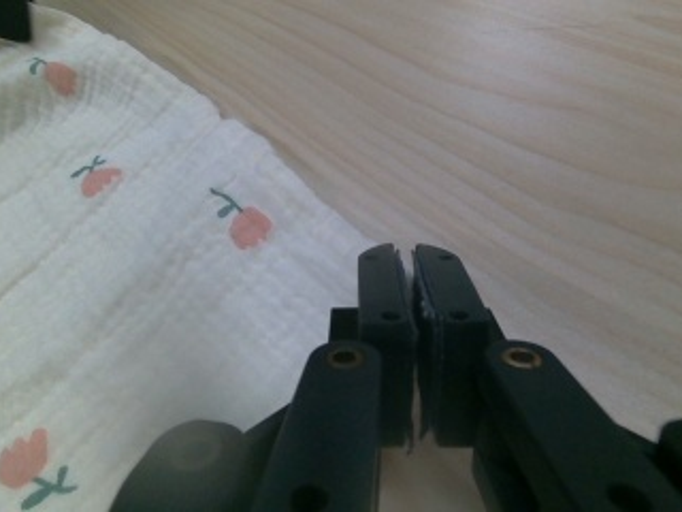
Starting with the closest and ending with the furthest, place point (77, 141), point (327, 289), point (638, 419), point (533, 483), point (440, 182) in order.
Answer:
point (533, 483)
point (638, 419)
point (327, 289)
point (440, 182)
point (77, 141)

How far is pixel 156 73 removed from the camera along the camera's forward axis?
21.4cm

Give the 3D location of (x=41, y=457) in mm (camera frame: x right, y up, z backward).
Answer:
(-85, -58, -136)

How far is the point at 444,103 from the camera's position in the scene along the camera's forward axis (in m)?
0.16

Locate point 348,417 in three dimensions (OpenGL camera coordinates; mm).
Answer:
(1, -20, -57)

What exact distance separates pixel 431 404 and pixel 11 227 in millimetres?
193

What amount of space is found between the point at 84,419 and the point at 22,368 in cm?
3.5

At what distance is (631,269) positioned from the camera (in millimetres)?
112

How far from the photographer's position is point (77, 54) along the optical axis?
0.727ft

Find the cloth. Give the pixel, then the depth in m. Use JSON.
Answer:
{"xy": [124, 289], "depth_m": 0.159}

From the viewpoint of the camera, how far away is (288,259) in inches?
5.33

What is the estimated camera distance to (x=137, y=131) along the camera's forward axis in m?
0.20

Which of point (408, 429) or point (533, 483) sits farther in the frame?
point (408, 429)

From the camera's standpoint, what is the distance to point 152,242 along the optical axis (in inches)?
6.52

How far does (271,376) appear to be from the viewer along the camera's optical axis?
0.11 m

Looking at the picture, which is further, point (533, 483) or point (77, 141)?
point (77, 141)

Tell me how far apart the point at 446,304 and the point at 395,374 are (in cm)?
1.5

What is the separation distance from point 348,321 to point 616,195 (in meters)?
0.09
